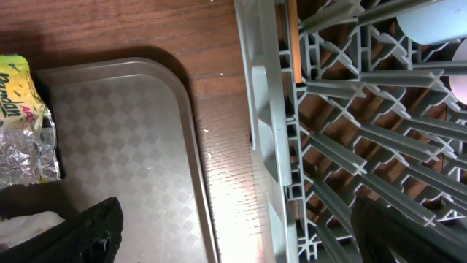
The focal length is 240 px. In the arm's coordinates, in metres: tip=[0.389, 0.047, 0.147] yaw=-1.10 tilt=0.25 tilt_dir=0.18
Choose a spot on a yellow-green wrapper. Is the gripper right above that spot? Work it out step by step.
Yellow-green wrapper: pixel (15, 87)
Spot straight below the gripper: (220, 136)
Offset right in the image ≈ -0.176 m
Offset up in the image ≈ 0.049 m
Image right, in the arm's axes = (cos(yaw), sin(yaw)) = (cos(-1.10), sin(-1.10)) = (0.454, -0.891)
Image up, in the arm's axes = (-sin(yaw), cos(yaw)) = (0.891, 0.454)
Move = offset right × image right + offset up × image up = -0.176 × (0.454, -0.891) + 0.049 × (0.891, 0.454) = (-0.036, 0.179) m
Target = tip + move = (0.389, 0.047) + (-0.036, 0.179) = (0.353, 0.226) m
Distance to move = √((-0.036)² + 0.179²) = 0.183 m
Lined up (within 0.02 m)? 0.183 ≥ 0.02, so no
